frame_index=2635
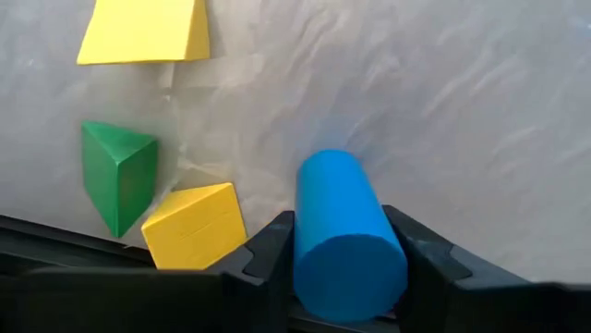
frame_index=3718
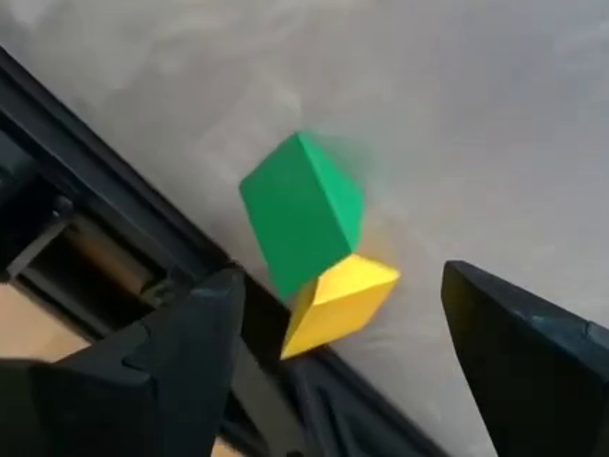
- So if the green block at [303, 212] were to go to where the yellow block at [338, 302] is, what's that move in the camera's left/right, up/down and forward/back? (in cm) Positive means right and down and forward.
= (1.2, 2.9, 1.1)
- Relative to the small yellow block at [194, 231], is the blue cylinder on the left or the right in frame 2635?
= right
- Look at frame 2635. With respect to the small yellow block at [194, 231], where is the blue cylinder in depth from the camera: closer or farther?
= closer
